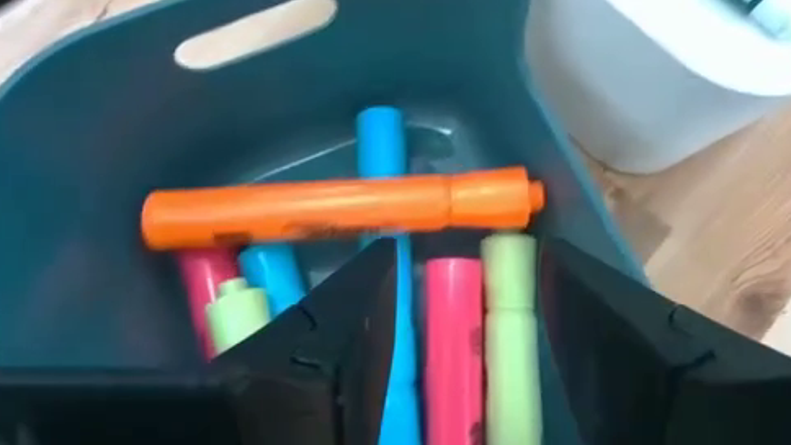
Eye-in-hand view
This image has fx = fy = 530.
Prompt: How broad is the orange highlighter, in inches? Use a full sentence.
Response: The orange highlighter measures 0.6 in across.

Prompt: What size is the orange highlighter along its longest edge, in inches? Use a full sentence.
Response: The length of the orange highlighter is about 4.7 in.

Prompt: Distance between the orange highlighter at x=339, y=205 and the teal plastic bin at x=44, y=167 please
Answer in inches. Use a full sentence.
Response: The distance from the orange highlighter to the teal plastic bin is 2.9 in.

